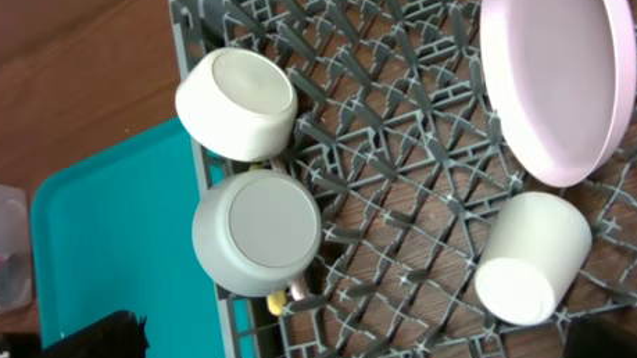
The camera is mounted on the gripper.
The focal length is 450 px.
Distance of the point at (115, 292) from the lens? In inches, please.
22.7 inches
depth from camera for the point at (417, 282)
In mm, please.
391 millimetres
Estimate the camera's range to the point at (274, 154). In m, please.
0.451 metres
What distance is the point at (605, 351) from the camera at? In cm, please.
7.7 centimetres
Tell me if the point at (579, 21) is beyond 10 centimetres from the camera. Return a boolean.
true
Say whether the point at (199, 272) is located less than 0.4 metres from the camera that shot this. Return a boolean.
false
